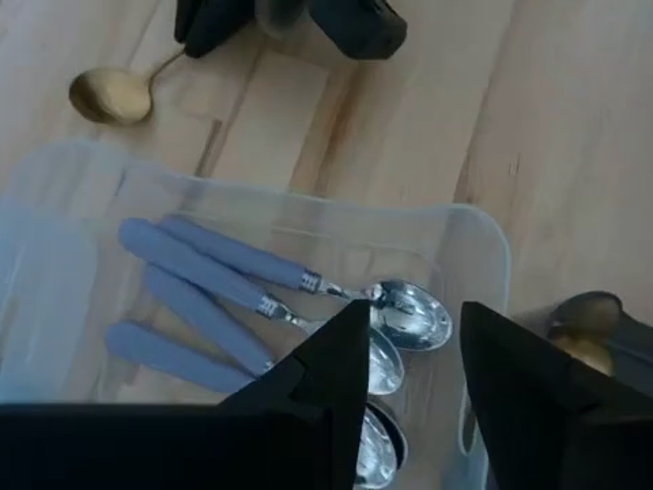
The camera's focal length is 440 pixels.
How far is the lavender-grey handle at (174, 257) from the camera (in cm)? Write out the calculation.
Real size ~ 9.0 cm
Opposite edges: (121, 226), (260, 308)
Apparent size = sqrt((260 - 121)**2 + (308 - 226)**2) = 161 px
Distance = focal length * real size / apparent size = 440 * 9.0 / 161 = 24.6 cm
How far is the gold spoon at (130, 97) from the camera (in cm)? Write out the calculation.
Real size ~ 3.2 cm
Opposite edges: (125, 71), (136, 122)
Apparent size = sqrt((136 - 125)**2 + (122 - 71)**2) = 52 px
Distance = focal length * real size / apparent size = 440 * 3.2 / 52 = 27.1 cm
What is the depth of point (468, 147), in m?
0.265
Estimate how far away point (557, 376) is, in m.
0.068
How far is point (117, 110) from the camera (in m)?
0.256
